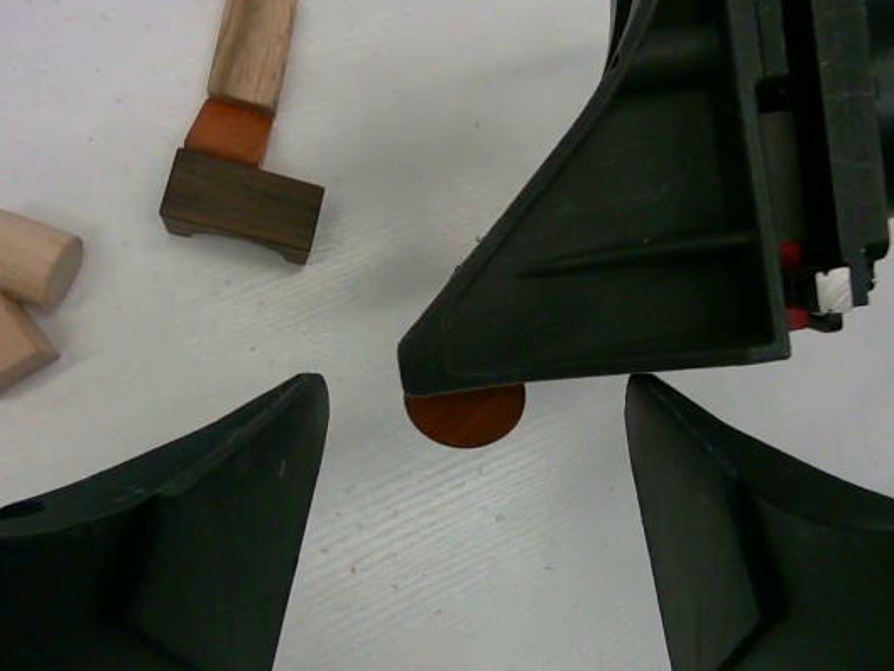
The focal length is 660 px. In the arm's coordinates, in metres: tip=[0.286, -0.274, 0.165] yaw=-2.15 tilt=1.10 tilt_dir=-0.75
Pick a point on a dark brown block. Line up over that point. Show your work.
Dark brown block: pixel (218, 196)
Where the gripper would land: (444, 425)
Error right in the picture ≈ -0.069 m
Error up in the picture ≈ 0.096 m
Picture right, in the arm's axes = (cos(yaw), sin(yaw)) = (cos(-2.15), sin(-2.15)) = (-0.547, -0.837)
Picture up, in the arm's axes = (-sin(yaw), cos(yaw)) = (0.837, -0.547)
Move = error right · picture right + error up · picture up = -0.069 · (-0.547, -0.837) + 0.096 · (0.837, -0.547) = (0.118, 0.005) m
Goal = tip + move = (0.286, -0.274) + (0.118, 0.005) = (0.404, -0.269) m
Length of the move = √(0.118² + 0.005²) = 0.118 m
Lined up to begin with (within 0.02 m)? 0.118 ≥ 0.02, so no
